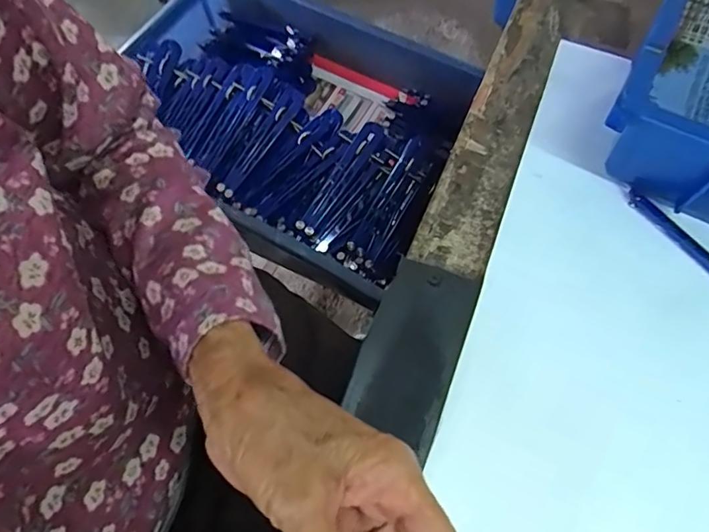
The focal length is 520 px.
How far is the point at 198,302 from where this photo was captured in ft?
0.741

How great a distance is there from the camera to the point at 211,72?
524 mm

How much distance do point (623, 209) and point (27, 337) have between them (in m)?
0.344

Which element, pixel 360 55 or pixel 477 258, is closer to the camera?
pixel 477 258

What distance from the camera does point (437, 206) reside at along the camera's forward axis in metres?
0.346

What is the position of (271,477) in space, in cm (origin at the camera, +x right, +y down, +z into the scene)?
(-2.9, 7.5, 18.5)

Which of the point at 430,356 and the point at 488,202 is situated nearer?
the point at 430,356

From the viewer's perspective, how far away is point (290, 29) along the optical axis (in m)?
0.624

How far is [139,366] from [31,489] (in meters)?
0.068

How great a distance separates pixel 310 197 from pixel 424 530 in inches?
13.51

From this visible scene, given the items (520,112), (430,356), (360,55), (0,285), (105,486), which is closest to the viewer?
(0,285)

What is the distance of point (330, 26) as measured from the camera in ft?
1.984

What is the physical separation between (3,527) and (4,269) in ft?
0.341

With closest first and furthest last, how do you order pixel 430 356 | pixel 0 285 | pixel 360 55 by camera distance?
pixel 0 285, pixel 430 356, pixel 360 55

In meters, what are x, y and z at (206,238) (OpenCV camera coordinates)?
(-0.071, -0.013, 0.253)

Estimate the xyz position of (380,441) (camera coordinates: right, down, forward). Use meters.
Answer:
(0.010, 0.069, 0.202)

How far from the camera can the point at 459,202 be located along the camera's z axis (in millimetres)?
347

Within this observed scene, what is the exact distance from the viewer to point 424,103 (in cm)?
56.8

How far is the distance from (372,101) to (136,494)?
490 millimetres

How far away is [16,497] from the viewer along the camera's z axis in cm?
22.8

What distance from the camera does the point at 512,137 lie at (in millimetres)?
373

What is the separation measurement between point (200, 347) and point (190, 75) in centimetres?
39.5

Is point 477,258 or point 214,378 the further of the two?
point 477,258
